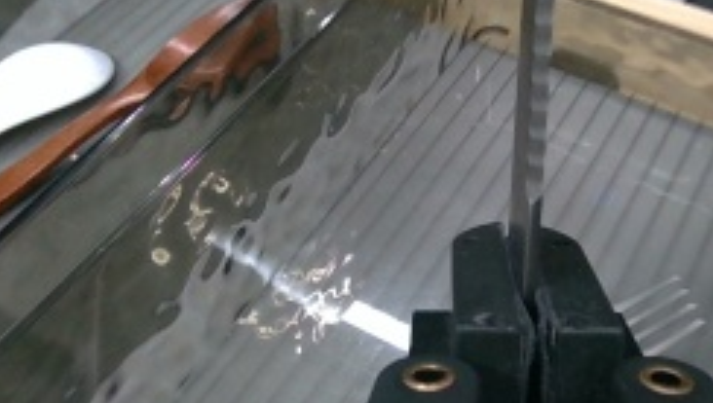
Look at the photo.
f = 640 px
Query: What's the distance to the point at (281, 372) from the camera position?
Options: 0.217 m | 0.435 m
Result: 0.217 m
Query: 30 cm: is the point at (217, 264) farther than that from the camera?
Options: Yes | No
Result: No
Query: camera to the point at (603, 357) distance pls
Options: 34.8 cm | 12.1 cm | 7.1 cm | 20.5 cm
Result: 7.1 cm
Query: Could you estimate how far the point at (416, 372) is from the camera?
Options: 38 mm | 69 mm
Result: 69 mm
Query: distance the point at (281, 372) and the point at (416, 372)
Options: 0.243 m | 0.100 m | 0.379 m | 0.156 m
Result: 0.156 m
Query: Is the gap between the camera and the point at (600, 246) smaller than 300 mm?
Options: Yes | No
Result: Yes
